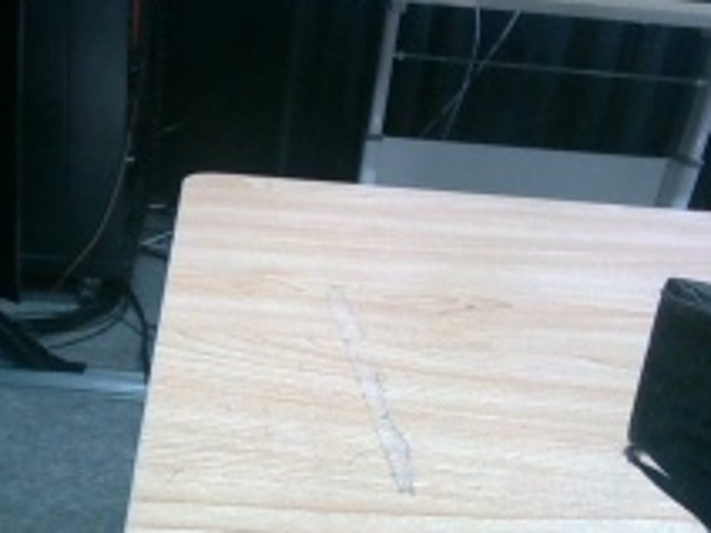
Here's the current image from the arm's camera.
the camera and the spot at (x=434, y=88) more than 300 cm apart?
No
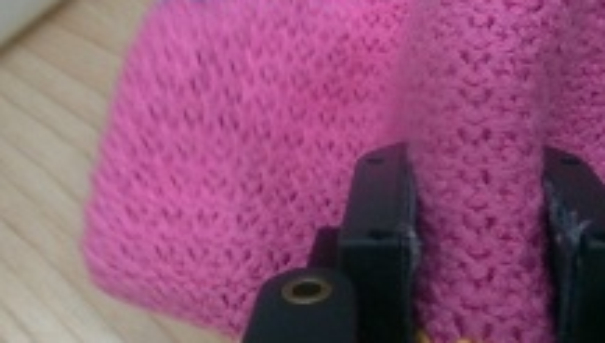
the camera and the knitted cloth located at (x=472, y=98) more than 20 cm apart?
No
